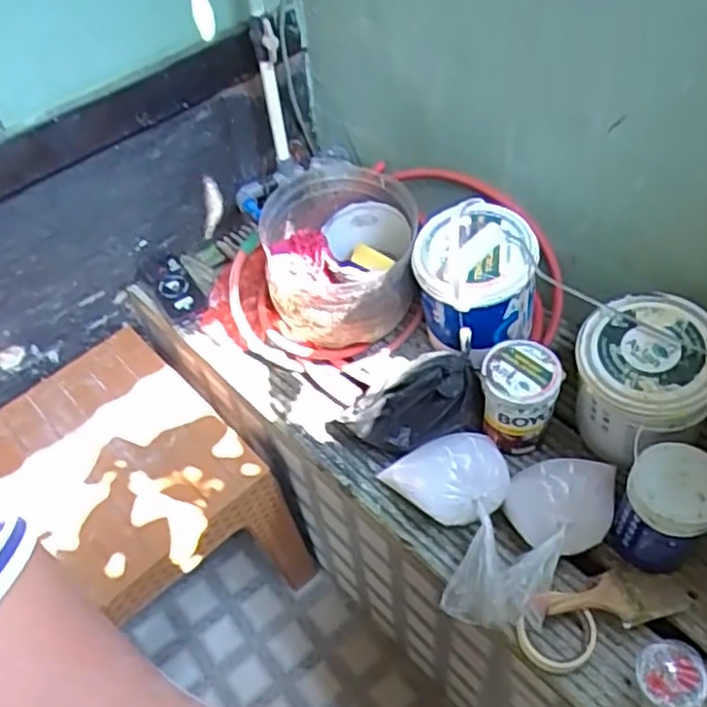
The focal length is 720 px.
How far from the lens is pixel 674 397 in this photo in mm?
898

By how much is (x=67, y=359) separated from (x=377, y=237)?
61.1 centimetres

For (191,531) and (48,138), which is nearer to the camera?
(48,138)

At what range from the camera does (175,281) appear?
1.261 m

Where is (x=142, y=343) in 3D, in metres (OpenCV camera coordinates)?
(-0.389, -0.019, 1.328)

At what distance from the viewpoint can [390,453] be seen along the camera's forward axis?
42.62 inches

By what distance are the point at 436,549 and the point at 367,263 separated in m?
0.429

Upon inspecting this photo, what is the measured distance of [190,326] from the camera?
1.249 m

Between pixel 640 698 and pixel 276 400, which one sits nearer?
pixel 640 698

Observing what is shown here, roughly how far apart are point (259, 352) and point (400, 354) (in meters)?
0.240

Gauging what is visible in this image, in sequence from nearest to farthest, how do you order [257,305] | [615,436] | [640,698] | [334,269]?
[640,698] < [615,436] < [334,269] < [257,305]

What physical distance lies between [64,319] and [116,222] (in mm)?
200

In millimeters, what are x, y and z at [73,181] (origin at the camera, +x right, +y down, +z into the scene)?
(-427, -263, 1099)

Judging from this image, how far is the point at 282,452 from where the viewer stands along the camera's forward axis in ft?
3.896

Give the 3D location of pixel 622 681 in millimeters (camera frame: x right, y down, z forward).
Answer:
(333, 406, 892)

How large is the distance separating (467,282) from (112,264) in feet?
2.032

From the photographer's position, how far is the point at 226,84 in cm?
112.9

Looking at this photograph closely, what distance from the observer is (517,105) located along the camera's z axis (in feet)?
3.373

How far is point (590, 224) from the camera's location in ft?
3.679

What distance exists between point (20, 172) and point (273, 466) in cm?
61.6

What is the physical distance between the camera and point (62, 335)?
127.6 cm

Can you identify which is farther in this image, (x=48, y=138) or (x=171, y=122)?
(x=171, y=122)

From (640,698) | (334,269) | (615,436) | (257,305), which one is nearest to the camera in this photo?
(640,698)
